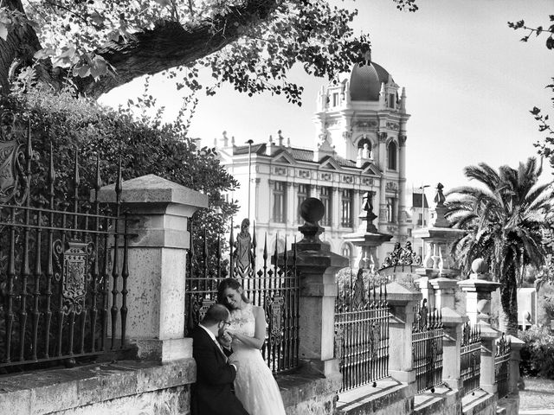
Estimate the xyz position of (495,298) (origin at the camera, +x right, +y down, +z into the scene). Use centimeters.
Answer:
(1065, 445, 4162)

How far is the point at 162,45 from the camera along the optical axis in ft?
41.9

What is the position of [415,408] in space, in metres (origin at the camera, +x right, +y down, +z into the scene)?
(1.98, 2.88, 12.24)

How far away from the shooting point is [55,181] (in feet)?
23.4

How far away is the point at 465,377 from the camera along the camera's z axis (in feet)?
51.5

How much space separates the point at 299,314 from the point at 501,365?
433 inches

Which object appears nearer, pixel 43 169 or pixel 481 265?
pixel 43 169

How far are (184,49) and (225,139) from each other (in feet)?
190

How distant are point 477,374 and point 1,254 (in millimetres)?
12928

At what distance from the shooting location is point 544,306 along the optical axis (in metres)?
39.2

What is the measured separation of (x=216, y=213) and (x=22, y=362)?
6.59 m

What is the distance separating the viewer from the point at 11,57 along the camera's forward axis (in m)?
11.0

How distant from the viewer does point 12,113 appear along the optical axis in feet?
24.2

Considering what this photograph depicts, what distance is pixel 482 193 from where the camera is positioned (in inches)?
1195

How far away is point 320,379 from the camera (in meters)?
8.91

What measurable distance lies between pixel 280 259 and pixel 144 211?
271 cm

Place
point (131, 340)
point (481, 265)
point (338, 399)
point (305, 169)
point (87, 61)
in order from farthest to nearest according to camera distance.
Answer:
point (305, 169) → point (481, 265) → point (338, 399) → point (87, 61) → point (131, 340)

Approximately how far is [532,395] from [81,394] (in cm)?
1944

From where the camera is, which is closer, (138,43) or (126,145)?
(126,145)

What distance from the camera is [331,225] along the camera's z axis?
78.4m

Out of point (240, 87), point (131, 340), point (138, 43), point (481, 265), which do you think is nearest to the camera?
point (131, 340)

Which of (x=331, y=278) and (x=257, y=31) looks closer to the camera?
(x=331, y=278)

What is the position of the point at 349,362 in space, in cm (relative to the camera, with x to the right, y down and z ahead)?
(89, 192, 1056)
